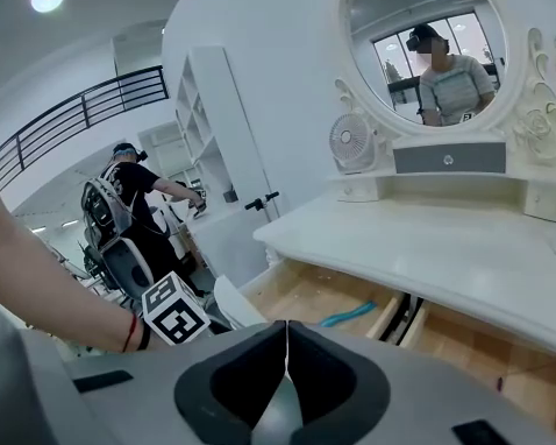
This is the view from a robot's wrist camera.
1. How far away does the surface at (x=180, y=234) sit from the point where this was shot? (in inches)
Roughly 91.7 inches.
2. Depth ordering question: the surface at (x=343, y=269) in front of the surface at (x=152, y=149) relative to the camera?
Yes.
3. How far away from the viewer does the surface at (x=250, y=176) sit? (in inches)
Roughly 46.3 inches.
